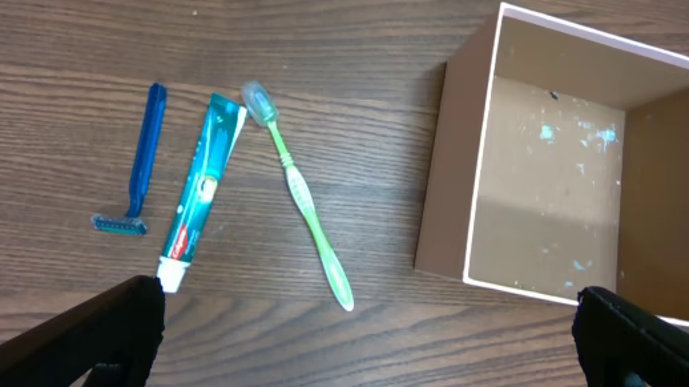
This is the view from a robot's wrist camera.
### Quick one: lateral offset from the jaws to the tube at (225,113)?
left 10.7 cm

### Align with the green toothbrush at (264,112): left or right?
left

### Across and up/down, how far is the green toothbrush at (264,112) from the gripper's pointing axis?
left 7.8 cm / down 4.7 cm

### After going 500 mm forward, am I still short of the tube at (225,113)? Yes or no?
no

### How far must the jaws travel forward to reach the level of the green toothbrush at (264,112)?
23.5 cm

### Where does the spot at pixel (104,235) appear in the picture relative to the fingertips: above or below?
above

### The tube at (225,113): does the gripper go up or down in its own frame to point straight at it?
down

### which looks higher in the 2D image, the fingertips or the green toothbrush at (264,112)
the green toothbrush at (264,112)

